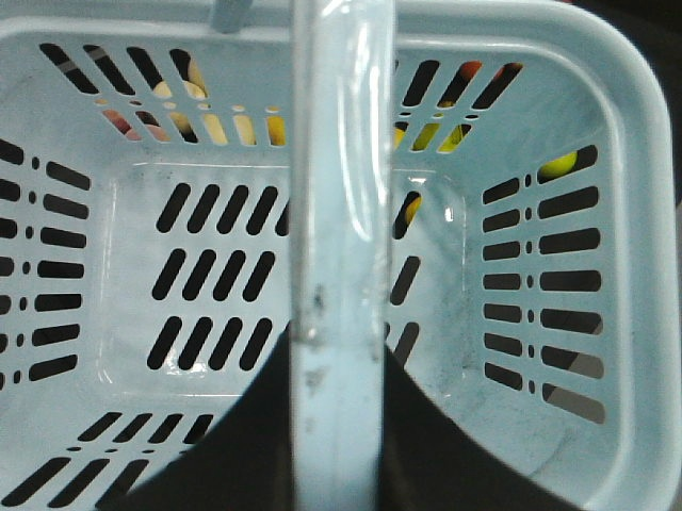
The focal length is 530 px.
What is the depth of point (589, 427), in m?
0.208
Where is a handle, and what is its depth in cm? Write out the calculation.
Pixel: (336, 160)
Endpoints: (291, 254), (387, 255)
Size in the image = sqrt((387 - 291)**2 + (255 - 254)**2) = 96 px
True size ~ 1.5 cm
Depth = focal length * true size / size in the image = 530 * 1.5 / 96 = 8.3 cm
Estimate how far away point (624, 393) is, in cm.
19.1
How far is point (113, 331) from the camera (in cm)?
31.5
